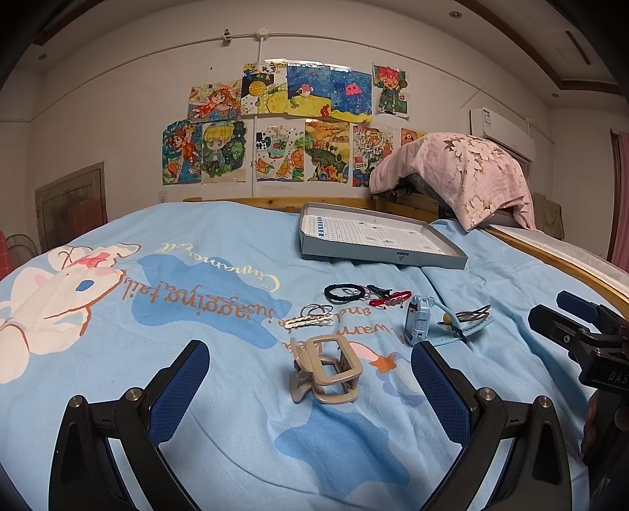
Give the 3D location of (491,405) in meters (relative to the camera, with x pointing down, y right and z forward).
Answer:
(0.042, 0.058, 0.053)

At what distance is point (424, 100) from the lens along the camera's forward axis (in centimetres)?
115.5

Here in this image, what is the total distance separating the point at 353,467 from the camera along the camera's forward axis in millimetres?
114

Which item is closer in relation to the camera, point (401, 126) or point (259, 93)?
point (259, 93)

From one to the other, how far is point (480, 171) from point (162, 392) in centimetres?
87.3

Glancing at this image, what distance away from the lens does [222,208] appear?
0.467 m

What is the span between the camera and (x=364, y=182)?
4.368 feet

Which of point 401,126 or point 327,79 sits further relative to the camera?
point 401,126

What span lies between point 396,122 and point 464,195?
36.65 inches

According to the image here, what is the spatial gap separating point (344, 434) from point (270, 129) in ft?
4.471

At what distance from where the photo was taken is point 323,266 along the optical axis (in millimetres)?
421

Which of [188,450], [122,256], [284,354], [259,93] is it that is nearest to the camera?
[188,450]

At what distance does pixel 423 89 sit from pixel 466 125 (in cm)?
43.6

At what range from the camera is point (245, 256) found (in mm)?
378

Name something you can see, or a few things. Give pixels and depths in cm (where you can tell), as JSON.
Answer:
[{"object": "grey shallow box", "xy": [379, 253], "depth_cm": 41.7}, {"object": "black scrunchie", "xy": [345, 293]}, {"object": "pink floral pillow", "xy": [458, 173], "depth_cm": 62.8}, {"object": "red clip", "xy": [388, 300], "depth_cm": 32.9}, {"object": "light-blue watch", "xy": [423, 320], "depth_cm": 22.3}, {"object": "white clip", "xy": [309, 322], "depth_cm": 27.3}]

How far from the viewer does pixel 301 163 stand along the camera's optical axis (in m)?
1.238

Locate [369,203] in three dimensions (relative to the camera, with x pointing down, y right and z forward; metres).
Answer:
(-0.417, 0.344, 1.354)

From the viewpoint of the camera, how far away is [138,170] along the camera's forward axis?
106.9 centimetres
